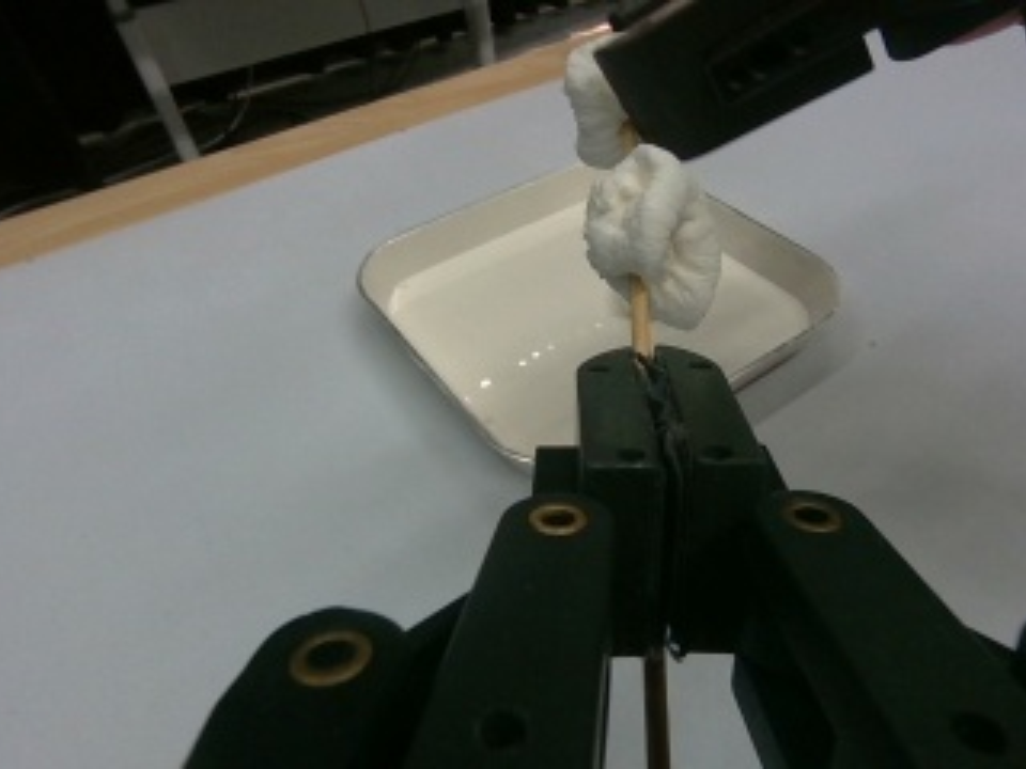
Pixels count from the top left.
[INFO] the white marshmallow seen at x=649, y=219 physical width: 2.3cm
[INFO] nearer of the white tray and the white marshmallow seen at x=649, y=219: The white marshmallow
